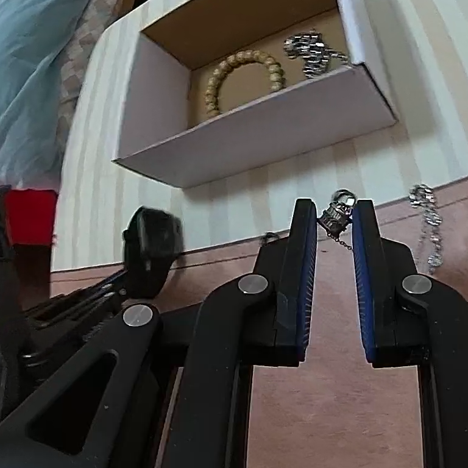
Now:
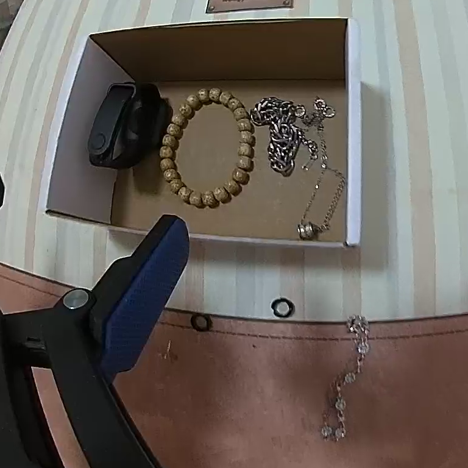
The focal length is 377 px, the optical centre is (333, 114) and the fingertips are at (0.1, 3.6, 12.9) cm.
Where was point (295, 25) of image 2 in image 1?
out of view
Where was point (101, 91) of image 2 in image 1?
[156, 72]
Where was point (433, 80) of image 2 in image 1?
out of view
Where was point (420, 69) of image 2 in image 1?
out of view
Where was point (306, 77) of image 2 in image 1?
[320, 10]
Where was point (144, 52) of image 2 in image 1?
[184, 33]
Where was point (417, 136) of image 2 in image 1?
[428, 14]
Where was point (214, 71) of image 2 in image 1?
[244, 34]
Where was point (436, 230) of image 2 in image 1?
out of view
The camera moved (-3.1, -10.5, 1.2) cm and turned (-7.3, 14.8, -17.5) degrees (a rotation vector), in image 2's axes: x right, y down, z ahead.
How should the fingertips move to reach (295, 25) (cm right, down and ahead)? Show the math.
Same point in image 1: out of view, so can't triangulate
Estimated depth ≈ 20.6 cm
Right of the camera = (x − centre x) × depth / focal length = (295 − 333) × 20.6 / 377 = -2.1 cm
Down from the camera = (y − centre y) × depth / focal length = (25 − 114) × 20.6 / 377 = -4.9 cm
From the fingertips = (right, down, depth) − fingertips = (-2.1, -4.9, 20.6) − (0.1, 3.6, 12.9) = (-2.2, -8.5, 7.7) cm
Would the fingertips close on that exact spot? no
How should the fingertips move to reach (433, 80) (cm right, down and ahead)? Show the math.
Same point in image 1: out of view, so can't triangulate
Estimated depth ≈ 26.4 cm
Right of the camera ≈ 7.2 cm
Down from the camera ≈ -2.5 cm
From the fingertips = (right, down, depth) − fingertips = (7.2, -2.5, 26.4) − (0.1, 3.6, 12.9) = (7.1, -6.1, 13.5) cm
Would the fingertips close on that exact spot? no
